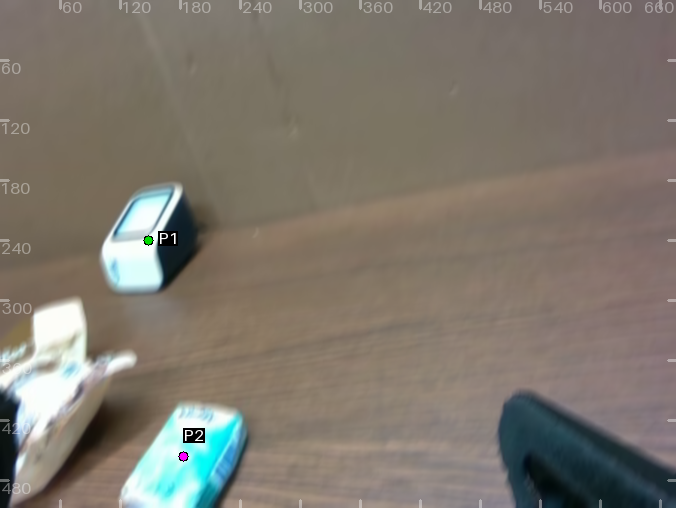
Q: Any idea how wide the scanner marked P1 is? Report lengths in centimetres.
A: roughly 14.0 cm
